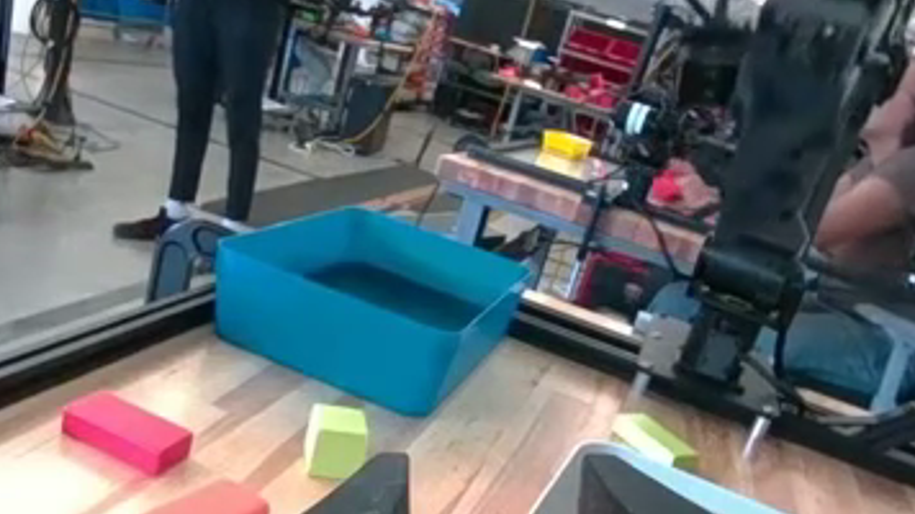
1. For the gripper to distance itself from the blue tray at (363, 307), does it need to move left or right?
right
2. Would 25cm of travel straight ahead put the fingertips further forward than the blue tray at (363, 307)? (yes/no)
no
